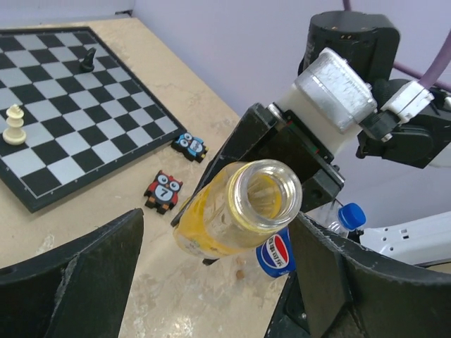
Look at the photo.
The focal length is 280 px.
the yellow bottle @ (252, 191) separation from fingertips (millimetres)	34
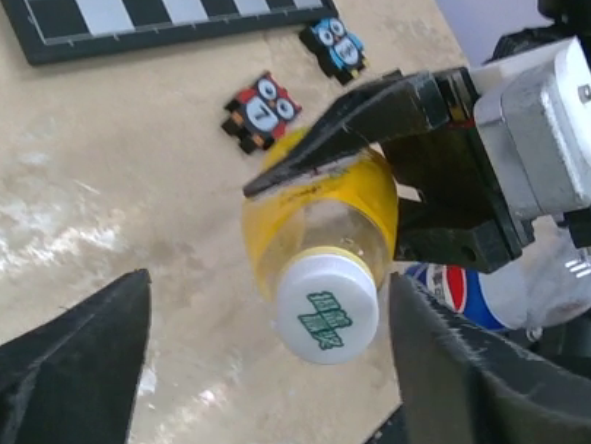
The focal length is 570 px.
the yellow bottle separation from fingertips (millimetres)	46
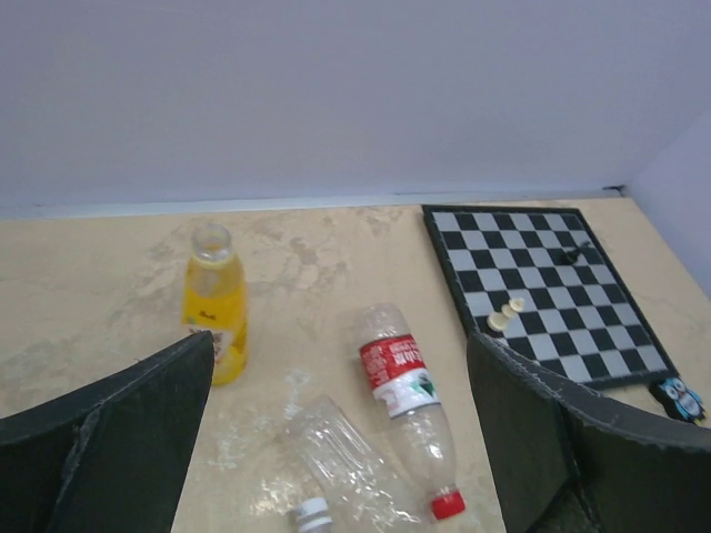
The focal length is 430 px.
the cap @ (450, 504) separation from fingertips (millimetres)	342
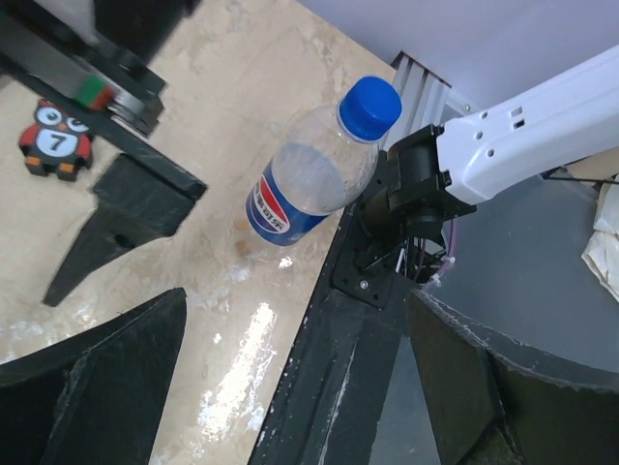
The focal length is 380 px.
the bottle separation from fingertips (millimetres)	110
